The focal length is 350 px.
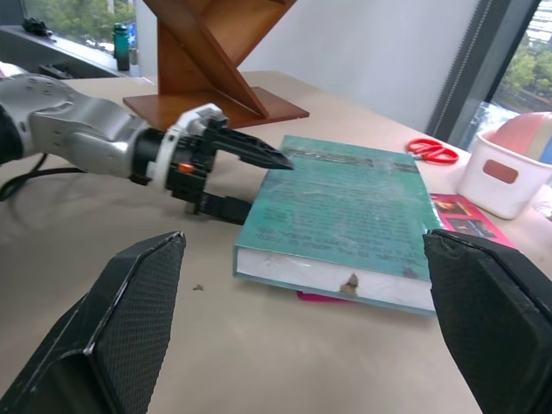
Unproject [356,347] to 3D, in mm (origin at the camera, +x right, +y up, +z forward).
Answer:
(57, -99, 242)

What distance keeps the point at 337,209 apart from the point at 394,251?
2.61 inches

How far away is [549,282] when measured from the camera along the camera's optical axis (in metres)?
0.067

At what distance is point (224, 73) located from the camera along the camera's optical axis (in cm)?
54.0

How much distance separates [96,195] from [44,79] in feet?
0.364

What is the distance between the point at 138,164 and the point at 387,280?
8.85 inches

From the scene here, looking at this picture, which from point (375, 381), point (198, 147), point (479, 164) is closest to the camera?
point (375, 381)

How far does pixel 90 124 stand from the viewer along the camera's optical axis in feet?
0.907

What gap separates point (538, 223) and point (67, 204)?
1.817ft

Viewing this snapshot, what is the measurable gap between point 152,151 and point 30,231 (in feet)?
0.392

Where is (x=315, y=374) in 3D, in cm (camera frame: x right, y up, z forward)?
(2.5, -10.7, 22.0)

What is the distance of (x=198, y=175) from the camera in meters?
0.303

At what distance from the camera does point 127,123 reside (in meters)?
0.303

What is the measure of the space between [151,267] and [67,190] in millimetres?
314

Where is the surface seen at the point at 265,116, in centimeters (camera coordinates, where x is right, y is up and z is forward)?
(-1.9, 15.7, 60.0)

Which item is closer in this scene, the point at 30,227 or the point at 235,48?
the point at 30,227

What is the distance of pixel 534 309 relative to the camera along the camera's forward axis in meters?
0.062

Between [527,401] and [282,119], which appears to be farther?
[282,119]

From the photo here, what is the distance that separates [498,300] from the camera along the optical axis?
0.223 ft

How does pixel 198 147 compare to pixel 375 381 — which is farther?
pixel 198 147

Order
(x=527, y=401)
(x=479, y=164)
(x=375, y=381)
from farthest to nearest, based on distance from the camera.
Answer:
1. (x=479, y=164)
2. (x=375, y=381)
3. (x=527, y=401)

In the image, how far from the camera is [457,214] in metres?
0.400

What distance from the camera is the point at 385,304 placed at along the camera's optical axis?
0.837 feet
